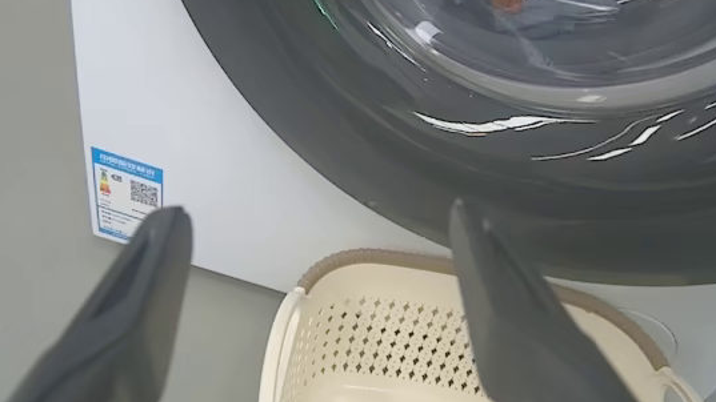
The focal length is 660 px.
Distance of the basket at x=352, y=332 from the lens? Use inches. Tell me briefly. I'd say 21.9 in.
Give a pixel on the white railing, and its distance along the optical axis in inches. I don't see a white railing.
